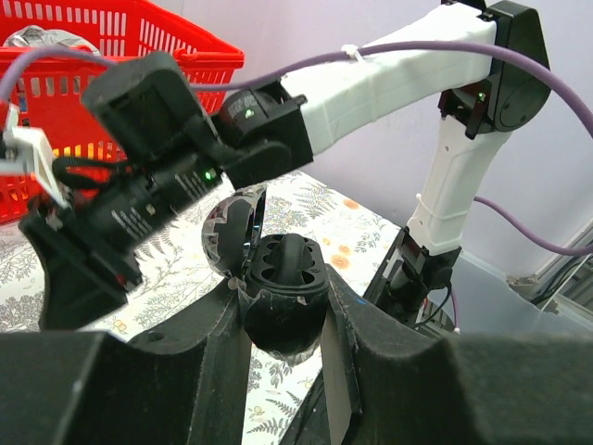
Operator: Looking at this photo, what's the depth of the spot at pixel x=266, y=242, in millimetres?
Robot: The camera is 121 millimetres from the spot at pixel x=266, y=242.
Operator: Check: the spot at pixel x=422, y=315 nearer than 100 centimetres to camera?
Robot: yep
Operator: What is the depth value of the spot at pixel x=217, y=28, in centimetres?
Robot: 88.0 centimetres from the camera.
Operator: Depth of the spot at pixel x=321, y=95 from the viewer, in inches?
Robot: The depth is 11.5 inches.
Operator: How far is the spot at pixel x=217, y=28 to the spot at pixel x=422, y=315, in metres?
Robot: Just about 0.795 metres.
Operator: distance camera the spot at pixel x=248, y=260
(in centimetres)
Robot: 10.5 centimetres or so.
